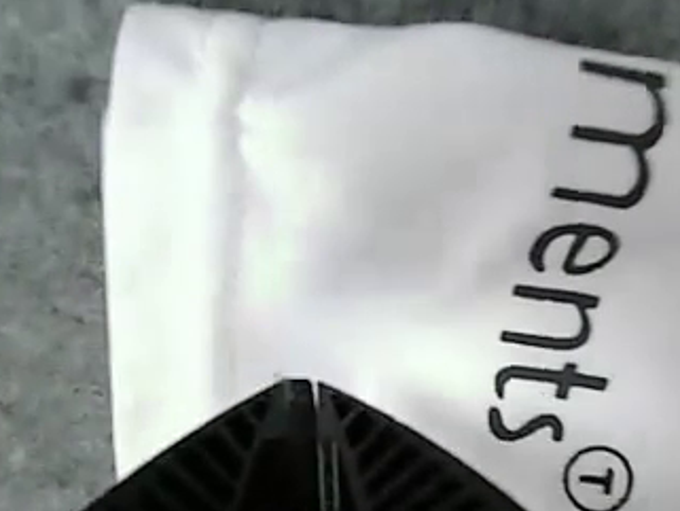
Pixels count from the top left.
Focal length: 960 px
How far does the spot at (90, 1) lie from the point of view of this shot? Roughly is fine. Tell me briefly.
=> Depth: 0.13 metres.
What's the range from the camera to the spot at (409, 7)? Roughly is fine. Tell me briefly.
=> Estimated at 0.13 metres.
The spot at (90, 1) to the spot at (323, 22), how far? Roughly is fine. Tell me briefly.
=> Somewhere around 0.03 metres.
